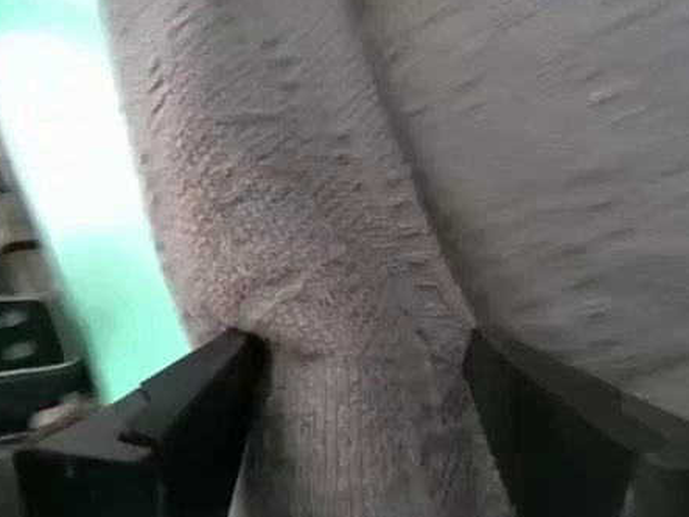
camera distance: the spot at pixel (425, 89) less than the spot at pixel (56, 229)?
Yes.

Which one is closer up, the spot at pixel (411, 14) or the spot at pixel (633, 377)?
The spot at pixel (633, 377).

What's the distance between the spot at pixel (498, 36) and the spot at pixel (367, 411)?
8 cm.

The spot at pixel (498, 36) is how far from the camera?
11 cm.

